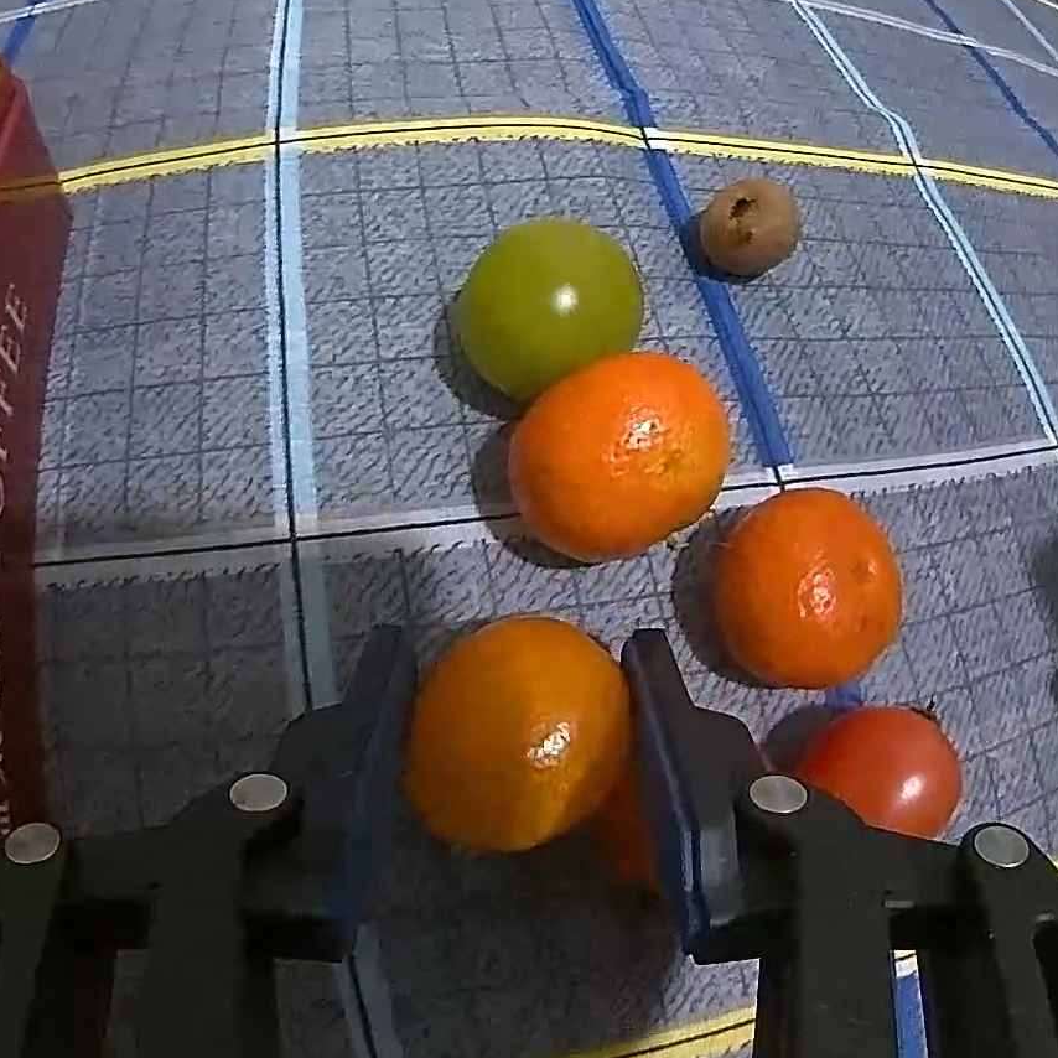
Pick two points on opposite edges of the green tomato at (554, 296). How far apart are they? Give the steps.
Actual span ≈ 3.8 cm
Opposite edges: (459, 350), (629, 255)
Span in pixels = √((629 − 459)² + (350 − 255)²) = 195 px
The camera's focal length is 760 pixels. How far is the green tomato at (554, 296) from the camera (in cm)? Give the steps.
Depth = focal length × actual span ÷ span in pixels = 760 × 3.8 ÷ 195 = 14.8 cm
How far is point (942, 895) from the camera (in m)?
0.06
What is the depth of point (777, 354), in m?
0.18
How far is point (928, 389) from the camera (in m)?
0.18
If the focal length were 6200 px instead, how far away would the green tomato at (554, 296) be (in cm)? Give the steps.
Depth = focal length × actual span ÷ span in pixels = 6200 × 3.8 ÷ 195 = 120.8 cm
